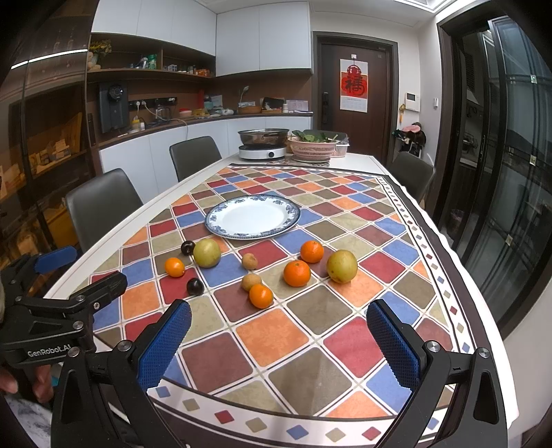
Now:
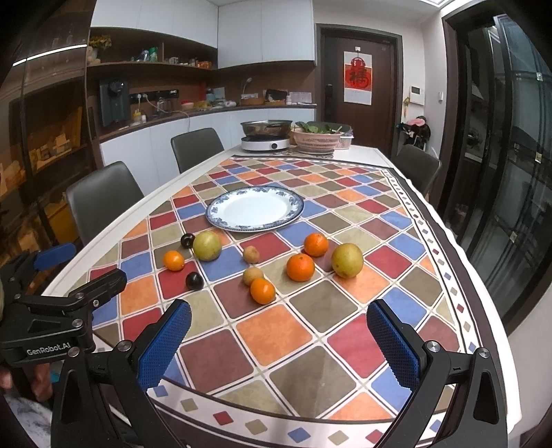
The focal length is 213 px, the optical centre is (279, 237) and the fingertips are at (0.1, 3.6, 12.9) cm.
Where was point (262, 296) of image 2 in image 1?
[261, 301]
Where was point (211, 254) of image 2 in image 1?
[211, 261]
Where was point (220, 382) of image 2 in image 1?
[221, 382]
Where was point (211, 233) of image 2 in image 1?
[210, 241]
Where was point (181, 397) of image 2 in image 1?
[183, 397]
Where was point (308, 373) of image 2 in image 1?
[306, 374]
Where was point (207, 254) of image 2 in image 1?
[207, 261]
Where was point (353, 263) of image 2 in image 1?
[348, 269]
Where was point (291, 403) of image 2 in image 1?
[290, 402]
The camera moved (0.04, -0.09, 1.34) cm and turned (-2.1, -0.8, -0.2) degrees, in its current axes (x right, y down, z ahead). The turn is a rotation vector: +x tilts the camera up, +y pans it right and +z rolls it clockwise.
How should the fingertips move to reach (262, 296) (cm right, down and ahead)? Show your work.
Match in image 1: (261, 301)
Lens distortion: small
With the camera's turn undone = (261, 301) rotated by (2.1, 0.8, 0.2) degrees = (264, 292)
Shift in y = 292 - 296 = -4 px, too small to triangulate
Depth: about 25.5 cm
Right of the camera: about -2.0 cm
Down from the camera: about 7.3 cm
From the fingertips = (right, down, depth) - fingertips = (-2.0, 7.3, 25.5) - (0.1, 3.6, 12.9) = (-2.1, 3.7, 12.6) cm
Between the fingers? no
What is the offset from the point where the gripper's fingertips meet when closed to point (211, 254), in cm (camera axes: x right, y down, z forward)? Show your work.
Match in image 1: (211, 261)
Lens distortion: small
With the camera's turn undone = (211, 261) rotated by (2.1, 0.8, 0.2) degrees = (214, 253)
Shift in x = 214 - 211 = 3 px, too small to triangulate
Depth: about 32.4 cm
Right of the camera: about -10.7 cm
Down from the camera: about 2.7 cm
From the fingertips = (right, down, depth) - fingertips = (-10.7, 2.7, 32.4) - (0.1, 3.6, 12.9) = (-10.8, -0.9, 19.5) cm
Between the fingers? no
